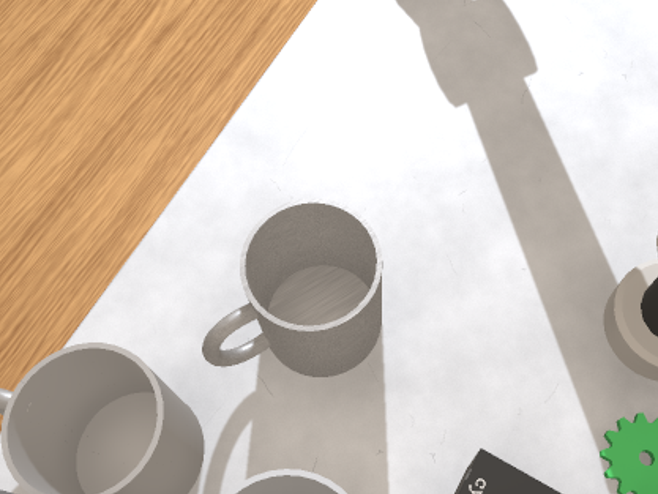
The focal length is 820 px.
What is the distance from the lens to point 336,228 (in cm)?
49.3

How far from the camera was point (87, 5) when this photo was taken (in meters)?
1.551

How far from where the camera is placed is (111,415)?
1.726 ft

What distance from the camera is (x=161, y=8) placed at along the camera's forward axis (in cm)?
153.9

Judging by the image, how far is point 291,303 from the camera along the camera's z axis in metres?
0.547

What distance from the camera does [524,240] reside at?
1.835 feet

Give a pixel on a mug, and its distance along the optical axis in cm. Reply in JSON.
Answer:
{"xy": [98, 434], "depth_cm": 52.2}

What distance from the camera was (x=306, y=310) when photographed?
54.5cm

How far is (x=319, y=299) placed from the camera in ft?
1.796
